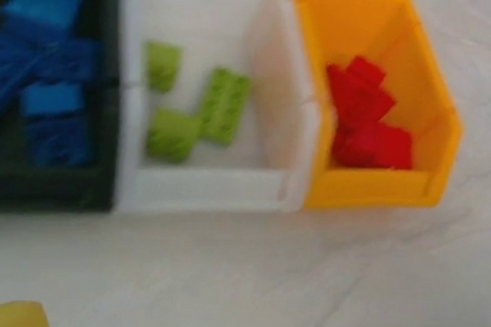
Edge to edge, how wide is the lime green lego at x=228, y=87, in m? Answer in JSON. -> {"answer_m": 0.031}
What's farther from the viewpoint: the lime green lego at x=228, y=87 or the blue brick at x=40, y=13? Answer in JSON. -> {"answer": "lime green lego"}
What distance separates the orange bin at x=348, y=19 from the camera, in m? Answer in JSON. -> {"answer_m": 0.434}
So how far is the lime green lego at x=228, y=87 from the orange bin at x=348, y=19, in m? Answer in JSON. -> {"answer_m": 0.123}
